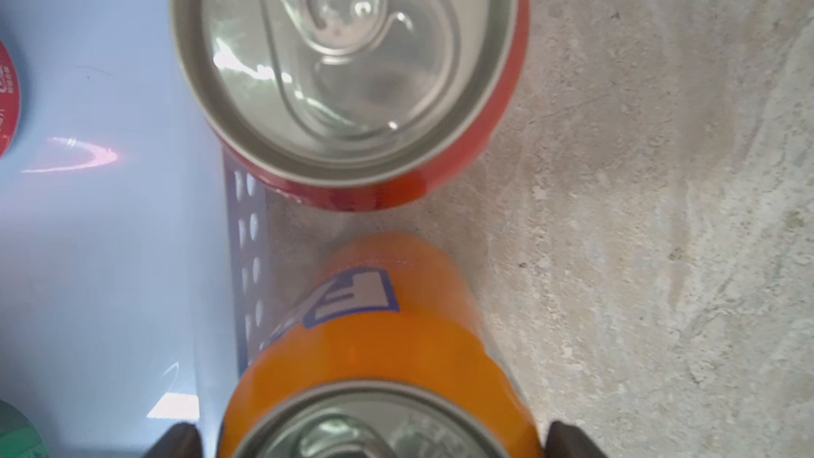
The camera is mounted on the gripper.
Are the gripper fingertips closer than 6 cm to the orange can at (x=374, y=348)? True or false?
True
